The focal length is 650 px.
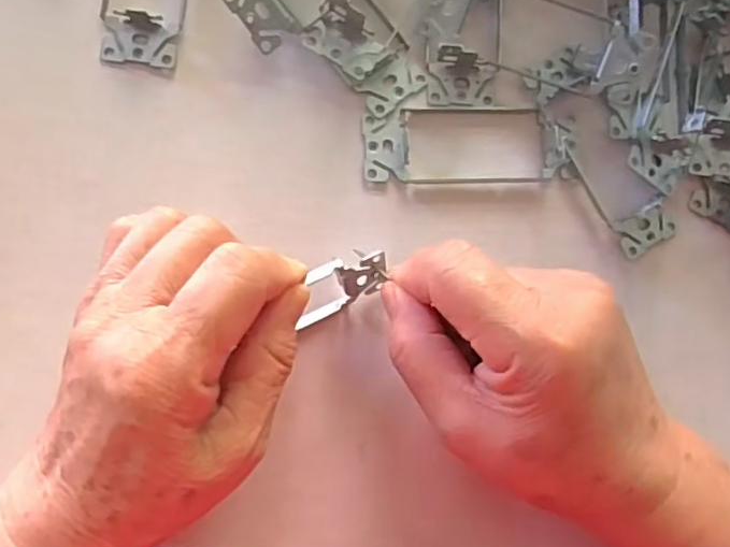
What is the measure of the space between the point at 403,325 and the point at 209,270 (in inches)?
3.12

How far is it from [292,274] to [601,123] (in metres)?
0.17

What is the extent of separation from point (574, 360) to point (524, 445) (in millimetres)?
38

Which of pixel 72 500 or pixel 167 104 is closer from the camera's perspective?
pixel 72 500

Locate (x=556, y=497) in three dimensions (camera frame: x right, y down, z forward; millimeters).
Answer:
(70, 82, 237)

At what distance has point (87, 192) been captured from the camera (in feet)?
0.97

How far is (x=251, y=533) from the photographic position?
0.29 metres

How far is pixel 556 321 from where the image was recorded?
21.8 cm

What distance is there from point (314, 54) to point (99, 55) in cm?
9.7

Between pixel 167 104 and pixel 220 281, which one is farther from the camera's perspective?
pixel 167 104

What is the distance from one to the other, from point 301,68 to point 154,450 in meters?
0.18

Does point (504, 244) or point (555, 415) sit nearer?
point (555, 415)

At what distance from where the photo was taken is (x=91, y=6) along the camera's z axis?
297 mm

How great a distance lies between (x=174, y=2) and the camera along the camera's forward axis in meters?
0.30

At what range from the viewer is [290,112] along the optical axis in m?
0.30

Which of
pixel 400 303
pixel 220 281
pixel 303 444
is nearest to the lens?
pixel 220 281

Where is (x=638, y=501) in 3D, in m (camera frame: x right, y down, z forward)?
(0.100, 0.084, 0.238)

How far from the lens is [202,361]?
218 millimetres

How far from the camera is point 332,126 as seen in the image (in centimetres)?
30.3

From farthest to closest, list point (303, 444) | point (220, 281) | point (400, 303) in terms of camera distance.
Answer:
1. point (303, 444)
2. point (400, 303)
3. point (220, 281)

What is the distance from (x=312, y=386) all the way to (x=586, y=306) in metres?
0.13

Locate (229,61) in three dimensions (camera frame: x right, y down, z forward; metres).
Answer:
(-0.063, -0.098, 0.302)

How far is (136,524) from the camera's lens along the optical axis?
229mm
